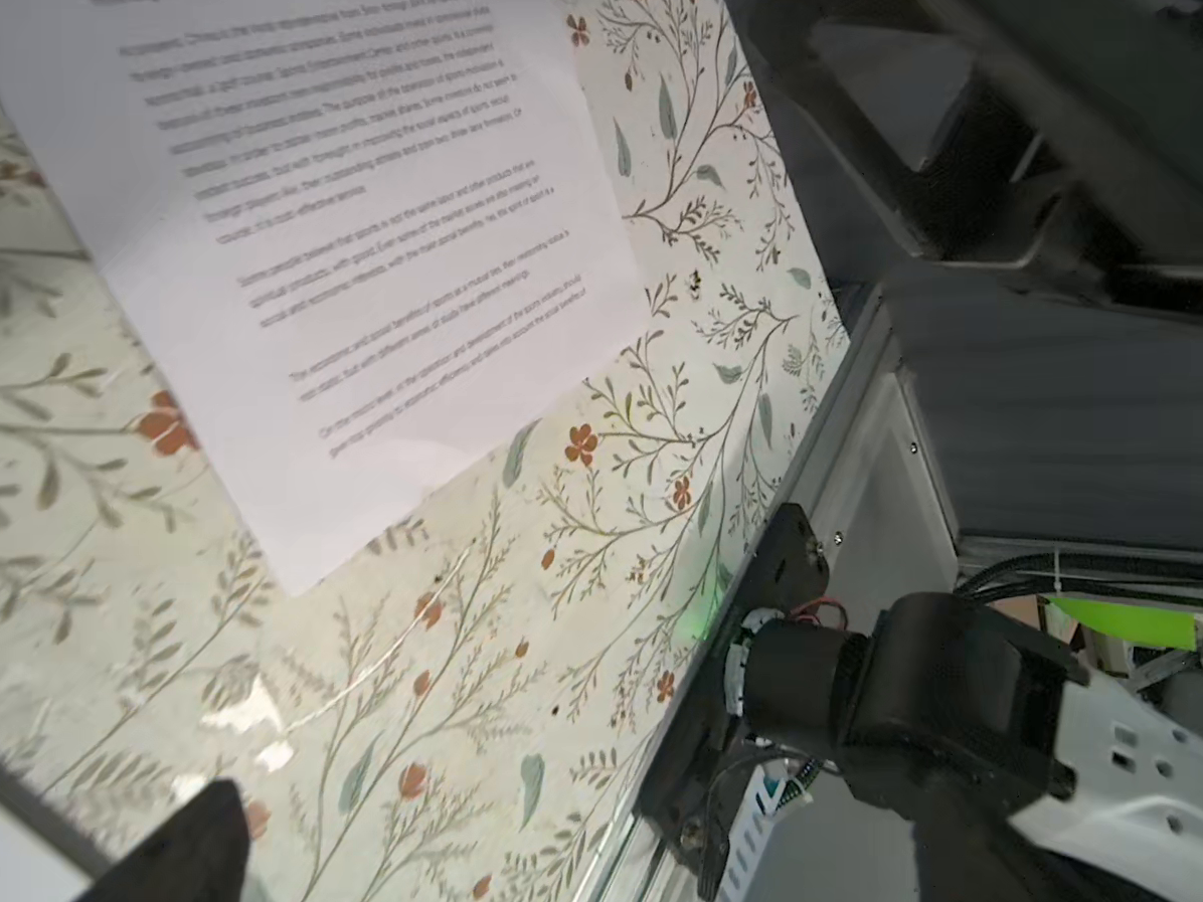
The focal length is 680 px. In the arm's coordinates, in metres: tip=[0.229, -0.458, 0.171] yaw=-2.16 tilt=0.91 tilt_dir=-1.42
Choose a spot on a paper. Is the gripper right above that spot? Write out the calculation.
Paper: at (260, 24)
Where the gripper would land: (220, 651)
Offset right in the picture ≈ 0.001 m
Offset up in the picture ≈ 0.182 m
Picture right, in the arm's axes = (cos(yaw), sin(yaw)) = (cos(-2.16), sin(-2.16)) = (-0.556, -0.831)
Picture up, in the arm's axes = (-sin(yaw), cos(yaw)) = (0.831, -0.556)
Move = offset right × picture right + offset up × picture up = 0.001 × (-0.556, -0.831) + 0.182 × (0.831, -0.556) = (0.151, -0.102) m
Goal = tip + move = (0.229, -0.458) + (0.151, -0.102) = (0.380, -0.560) m
Distance to move = √(0.151² + (-0.102)²) = 0.182 m
Lined up (within 0.02 m)? 0.182 ≥ 0.02, so no
